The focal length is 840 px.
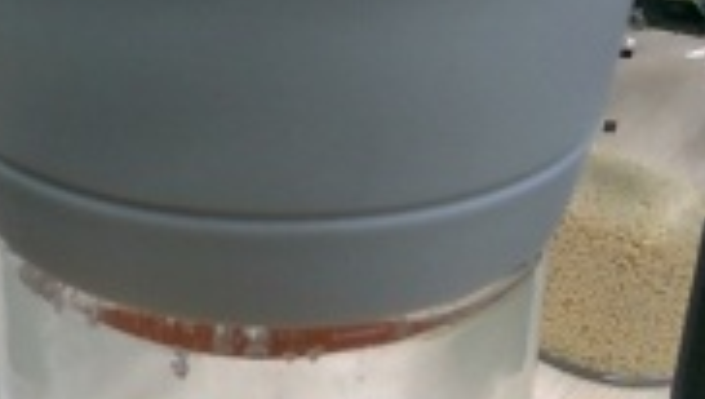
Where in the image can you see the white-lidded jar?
(276, 110)

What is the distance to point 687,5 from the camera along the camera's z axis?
6.71 inches

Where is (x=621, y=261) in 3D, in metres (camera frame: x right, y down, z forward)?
(0.058, 0.014, 0.199)

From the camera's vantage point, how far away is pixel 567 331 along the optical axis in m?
0.211

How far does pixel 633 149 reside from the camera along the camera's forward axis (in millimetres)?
187

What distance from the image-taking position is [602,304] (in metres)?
0.205

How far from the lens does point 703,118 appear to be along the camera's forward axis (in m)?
0.179

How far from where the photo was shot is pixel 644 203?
19.1 cm

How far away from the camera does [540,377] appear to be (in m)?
0.215

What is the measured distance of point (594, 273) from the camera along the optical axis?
0.664ft
